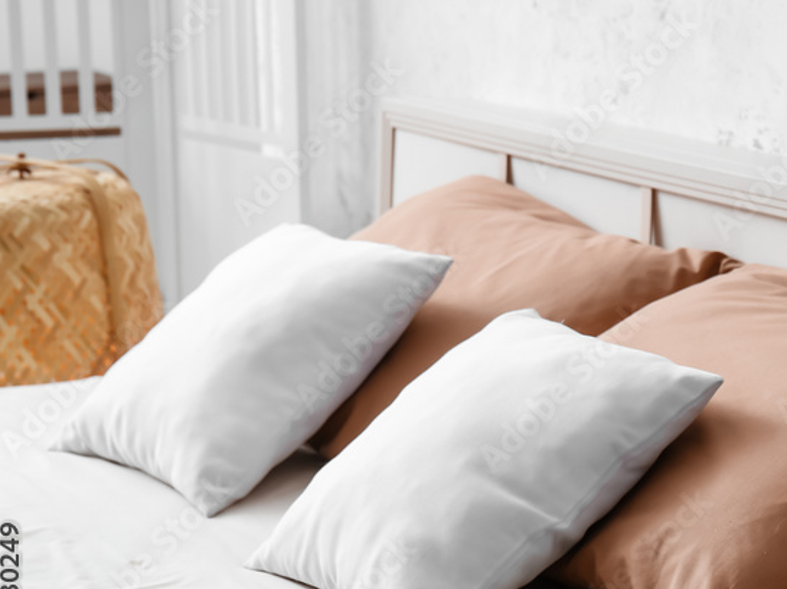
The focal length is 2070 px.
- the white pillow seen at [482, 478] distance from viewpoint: 175 cm
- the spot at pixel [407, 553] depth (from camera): 172 cm
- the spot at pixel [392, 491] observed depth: 177 cm
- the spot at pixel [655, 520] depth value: 173 cm
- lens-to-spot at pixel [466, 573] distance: 170 cm
